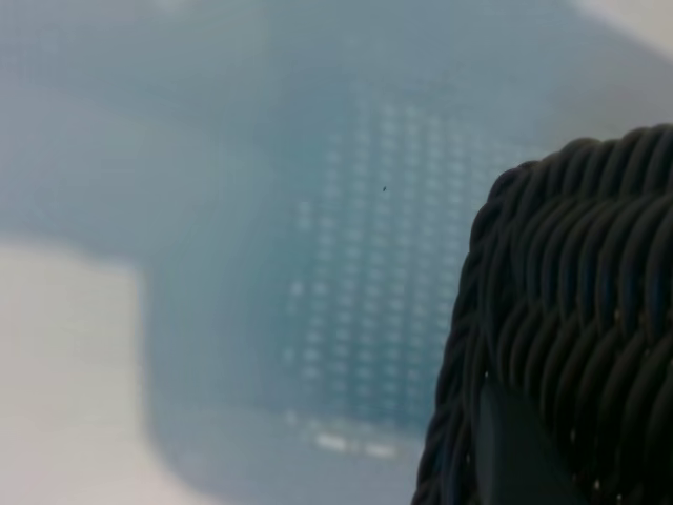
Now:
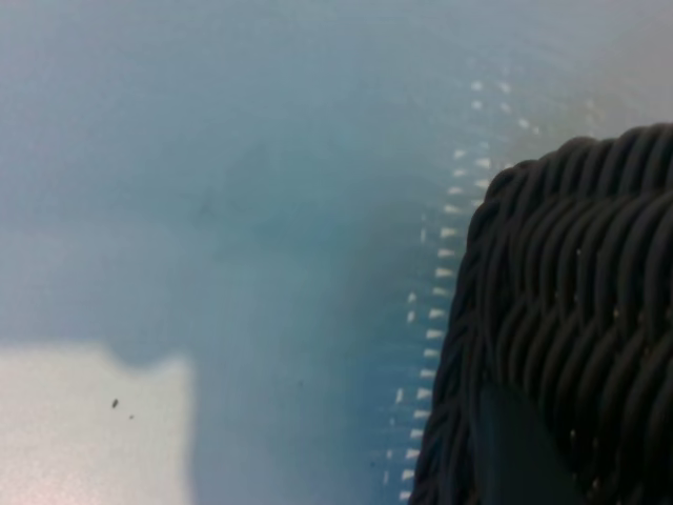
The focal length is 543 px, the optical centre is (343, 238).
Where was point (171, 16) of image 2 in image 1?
out of view
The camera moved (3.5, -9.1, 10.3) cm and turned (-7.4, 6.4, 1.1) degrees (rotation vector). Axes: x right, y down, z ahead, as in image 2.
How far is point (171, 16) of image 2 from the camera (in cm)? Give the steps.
Same point in image 1: out of view, so can't triangulate
Estimated depth ≈ 14.2 cm
